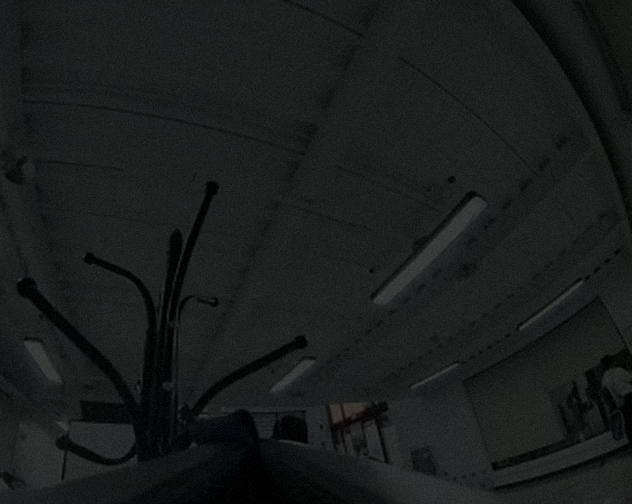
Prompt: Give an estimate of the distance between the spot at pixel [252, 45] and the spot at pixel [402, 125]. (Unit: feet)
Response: About 3 ft.

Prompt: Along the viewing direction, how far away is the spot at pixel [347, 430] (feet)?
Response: About 18 ft.

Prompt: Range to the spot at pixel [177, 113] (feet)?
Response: About 5 ft.

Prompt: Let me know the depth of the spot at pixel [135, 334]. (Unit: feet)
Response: About 9 ft.

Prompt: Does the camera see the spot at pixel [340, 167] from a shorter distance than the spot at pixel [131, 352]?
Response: Yes.

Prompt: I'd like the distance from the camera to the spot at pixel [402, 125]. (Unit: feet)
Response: About 6 ft.

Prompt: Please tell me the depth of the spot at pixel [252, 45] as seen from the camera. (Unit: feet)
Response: About 4 ft.

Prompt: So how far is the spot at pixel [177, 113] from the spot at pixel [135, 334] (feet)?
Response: About 8 ft.

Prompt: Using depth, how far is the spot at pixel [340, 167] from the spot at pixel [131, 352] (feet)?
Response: About 11 ft.

